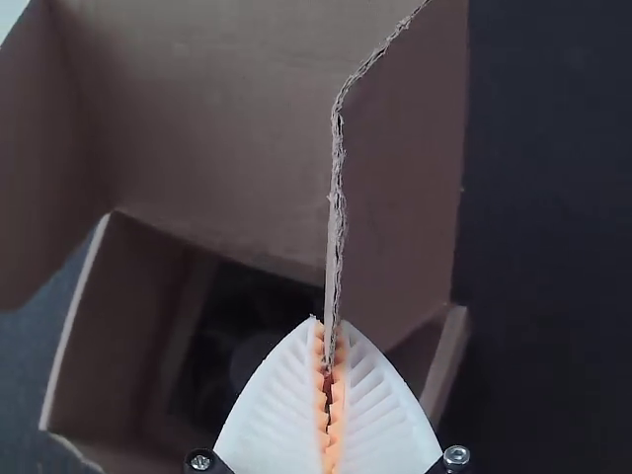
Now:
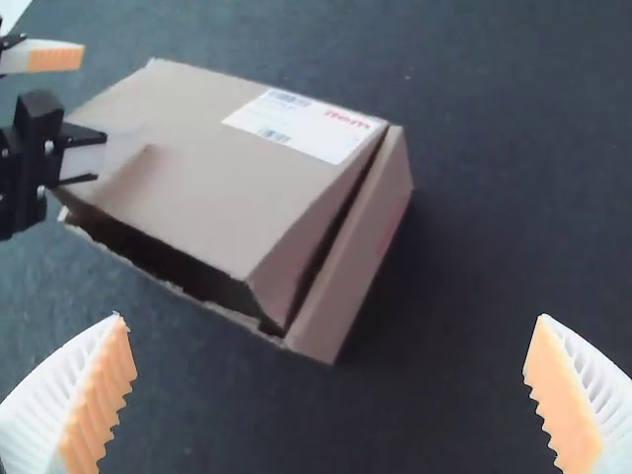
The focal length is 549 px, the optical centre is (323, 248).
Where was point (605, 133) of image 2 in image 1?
out of view
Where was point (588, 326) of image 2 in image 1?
out of view
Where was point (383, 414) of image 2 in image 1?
out of view
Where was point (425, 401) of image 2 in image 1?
out of view
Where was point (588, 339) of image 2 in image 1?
out of view
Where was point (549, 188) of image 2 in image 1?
out of view
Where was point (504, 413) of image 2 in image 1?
out of view
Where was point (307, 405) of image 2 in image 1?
out of view
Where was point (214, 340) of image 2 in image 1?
out of view
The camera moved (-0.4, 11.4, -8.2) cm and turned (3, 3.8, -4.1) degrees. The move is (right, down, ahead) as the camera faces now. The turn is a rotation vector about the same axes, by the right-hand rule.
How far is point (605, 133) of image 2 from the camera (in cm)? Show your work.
In image 1: out of view, so can't triangulate
Estimated depth ≈ 33.3 cm
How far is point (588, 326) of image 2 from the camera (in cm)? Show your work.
In image 1: out of view, so can't triangulate
Estimated depth ≈ 29.8 cm
